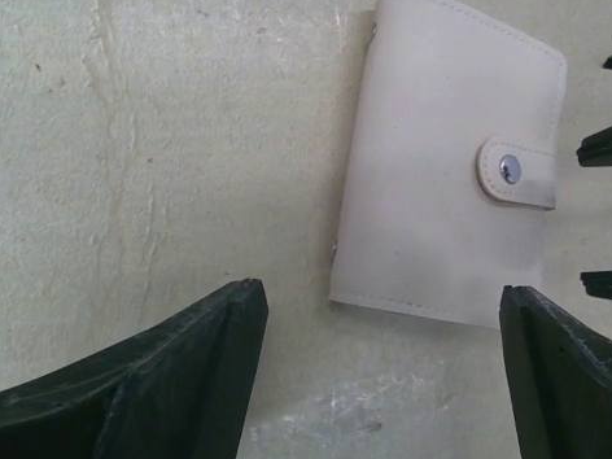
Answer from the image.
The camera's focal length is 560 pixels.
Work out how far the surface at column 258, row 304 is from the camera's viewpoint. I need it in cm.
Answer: 14.8 cm
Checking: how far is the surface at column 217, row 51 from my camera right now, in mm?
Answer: 176 mm
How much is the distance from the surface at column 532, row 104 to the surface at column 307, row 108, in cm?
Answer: 7.9 cm
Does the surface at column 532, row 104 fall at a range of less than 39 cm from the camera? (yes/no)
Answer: yes
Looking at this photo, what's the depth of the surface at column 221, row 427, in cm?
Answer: 12.0 cm
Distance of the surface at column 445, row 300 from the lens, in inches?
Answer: 6.7 in
